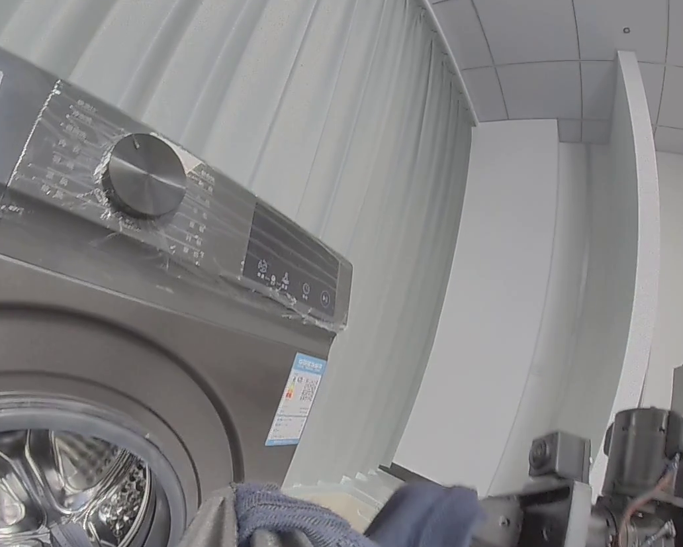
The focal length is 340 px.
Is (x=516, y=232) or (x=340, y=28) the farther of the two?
(x=516, y=232)

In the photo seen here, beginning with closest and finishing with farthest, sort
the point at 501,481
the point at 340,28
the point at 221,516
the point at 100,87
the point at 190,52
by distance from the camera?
the point at 221,516
the point at 100,87
the point at 190,52
the point at 340,28
the point at 501,481

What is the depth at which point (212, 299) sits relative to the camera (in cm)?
26.8

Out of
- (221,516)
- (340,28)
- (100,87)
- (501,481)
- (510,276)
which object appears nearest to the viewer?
(221,516)

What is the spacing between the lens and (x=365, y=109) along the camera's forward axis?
1.516 meters

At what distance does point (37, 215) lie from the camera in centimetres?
14.9

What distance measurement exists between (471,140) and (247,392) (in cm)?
319.8

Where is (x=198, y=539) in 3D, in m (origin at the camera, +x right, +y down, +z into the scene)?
(-0.025, 0.053, 0.052)

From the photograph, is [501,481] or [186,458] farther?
[501,481]

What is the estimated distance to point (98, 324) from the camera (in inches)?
7.72

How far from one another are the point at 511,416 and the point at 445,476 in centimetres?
58.8

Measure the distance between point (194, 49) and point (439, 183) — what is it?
1.802m

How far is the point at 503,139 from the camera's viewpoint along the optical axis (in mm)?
2828

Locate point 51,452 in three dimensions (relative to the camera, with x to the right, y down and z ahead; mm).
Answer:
(-437, 282, 362)

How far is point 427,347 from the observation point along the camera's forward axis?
245.5 cm

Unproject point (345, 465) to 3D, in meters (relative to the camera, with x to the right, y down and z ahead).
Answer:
(0.069, 1.094, 1.840)

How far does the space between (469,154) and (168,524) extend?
3.218 meters

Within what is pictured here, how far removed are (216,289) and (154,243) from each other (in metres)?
0.071

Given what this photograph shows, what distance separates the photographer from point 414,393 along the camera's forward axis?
2429 millimetres

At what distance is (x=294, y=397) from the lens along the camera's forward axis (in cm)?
38.0

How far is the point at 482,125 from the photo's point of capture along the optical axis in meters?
2.950

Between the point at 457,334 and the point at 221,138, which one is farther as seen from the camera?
the point at 457,334

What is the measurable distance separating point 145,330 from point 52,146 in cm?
14.4
